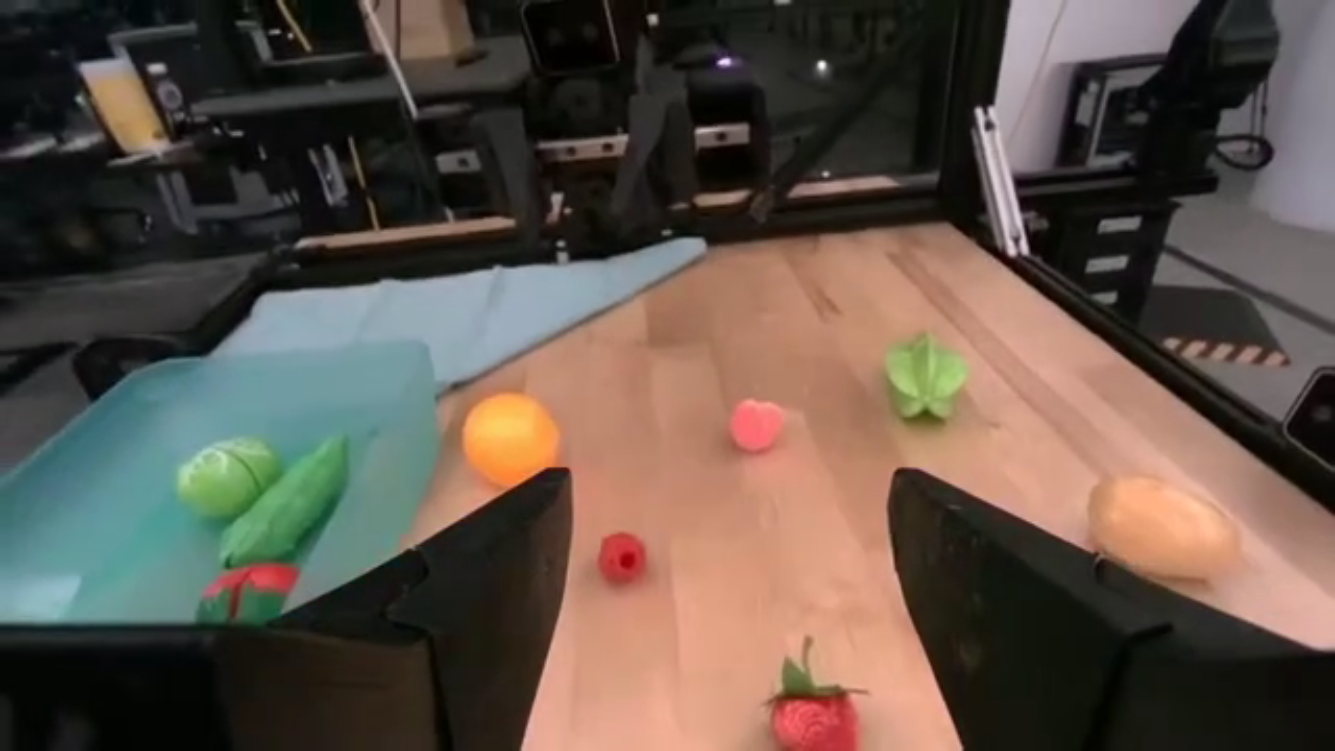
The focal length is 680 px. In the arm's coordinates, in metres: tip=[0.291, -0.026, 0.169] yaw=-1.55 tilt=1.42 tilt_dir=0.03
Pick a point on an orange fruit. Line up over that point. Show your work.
Orange fruit: pixel (512, 434)
Where the gripper would land: below the picture
Error right in the picture ≈ -0.113 m
Error up in the picture ≈ 0.231 m
Picture right, in the arm's axes = (cos(yaw), sin(yaw)) = (cos(-1.55), sin(-1.55)) = (0.021, -1.000)
Picture up, in the arm's axes = (-sin(yaw), cos(yaw)) = (1.000, 0.021)
Move = error right × picture right + error up × picture up = -0.113 × (0.021, -1.000) + 0.231 × (1.000, 0.021) = (0.229, 0.118) m
Target = tip + move = (0.291, -0.026) + (0.229, 0.118) = (0.520, 0.092) m
Length of the move = √(0.229² + 0.118²) = 0.258 m
Lined up already (within 0.02 m)? 0.258 ≥ 0.02, so no
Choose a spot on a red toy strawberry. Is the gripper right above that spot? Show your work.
Red toy strawberry: pixel (814, 712)
Where the gripper would land: below the picture
Error right in the picture ≈ 0.027 m
Error up in the picture ≈ 0.067 m
Picture right, in the arm's axes = (cos(yaw), sin(yaw)) = (cos(-1.55), sin(-1.55)) = (0.021, -1.000)
Picture up, in the arm's axes = (-sin(yaw), cos(yaw)) = (1.000, 0.021)
Move = error right × picture right + error up × picture up = 0.027 × (0.021, -1.000) + 0.067 × (1.000, 0.021) = (0.068, -0.026) m
Target = tip + move = (0.291, -0.026) + (0.068, -0.026) = (0.359, -0.052) m
Length of the move = √(0.068² + (-0.026)²) = 0.073 m
Lined up (within 0.02 m)? 0.073 ≥ 0.02, so no
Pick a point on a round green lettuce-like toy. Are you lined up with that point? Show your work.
Round green lettuce-like toy: pixel (224, 478)
Where the gripper would land: below the picture
Error right in the picture ≈ -0.272 m
Error up in the picture ≈ 0.210 m
Picture right, in the arm's axes = (cos(yaw), sin(yaw)) = (cos(-1.55), sin(-1.55)) = (0.021, -1.000)
Picture up, in the arm's axes = (-sin(yaw), cos(yaw)) = (1.000, 0.021)
Move = error right × picture right + error up × picture up = -0.272 × (0.021, -1.000) + 0.210 × (1.000, 0.021) = (0.204, 0.276) m
Target = tip + move = (0.291, -0.026) + (0.204, 0.276) = (0.495, 0.250) m
Length of the move = √(0.204² + 0.276²) = 0.343 m
Lined up (within 0.02 m)? 0.343 ≥ 0.02, so no
